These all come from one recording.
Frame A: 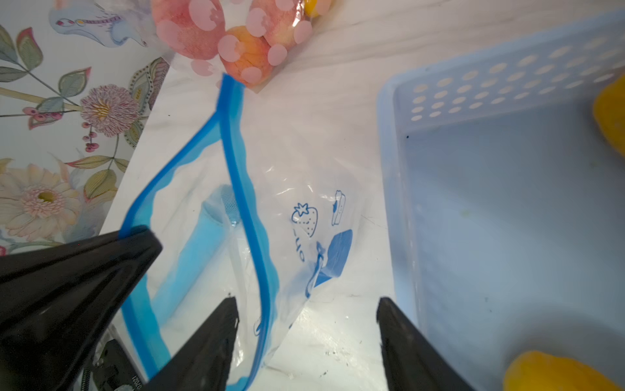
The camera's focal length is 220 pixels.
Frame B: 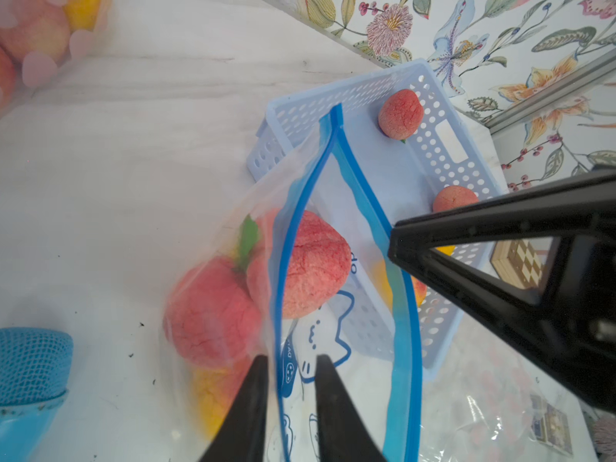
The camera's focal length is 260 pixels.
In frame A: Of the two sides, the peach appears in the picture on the left.
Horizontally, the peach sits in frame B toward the right.
